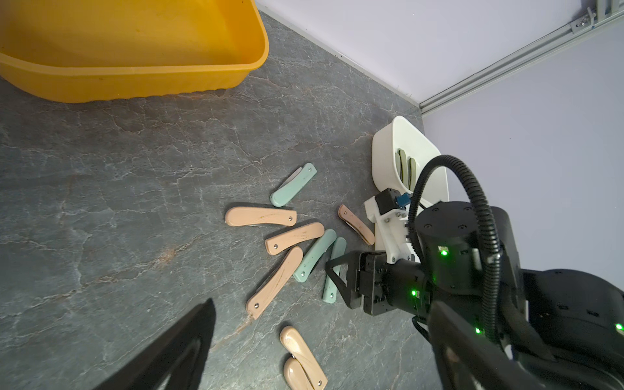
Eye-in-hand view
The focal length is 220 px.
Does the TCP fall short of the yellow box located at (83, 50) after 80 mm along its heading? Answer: Yes
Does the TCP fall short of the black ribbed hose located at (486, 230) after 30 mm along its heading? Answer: Yes
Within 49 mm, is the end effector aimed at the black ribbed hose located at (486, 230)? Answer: No
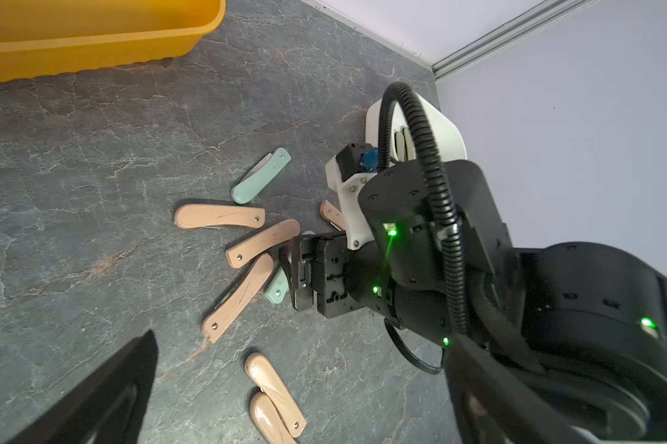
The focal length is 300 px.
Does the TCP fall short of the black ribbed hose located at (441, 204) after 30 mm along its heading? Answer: Yes
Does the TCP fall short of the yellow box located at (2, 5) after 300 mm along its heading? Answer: No
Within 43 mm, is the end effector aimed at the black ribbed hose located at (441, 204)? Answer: No
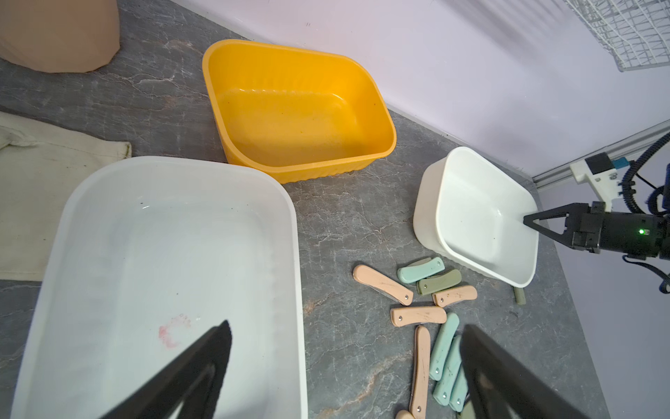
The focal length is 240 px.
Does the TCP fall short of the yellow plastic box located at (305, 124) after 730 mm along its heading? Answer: No
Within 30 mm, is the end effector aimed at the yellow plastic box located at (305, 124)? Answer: No
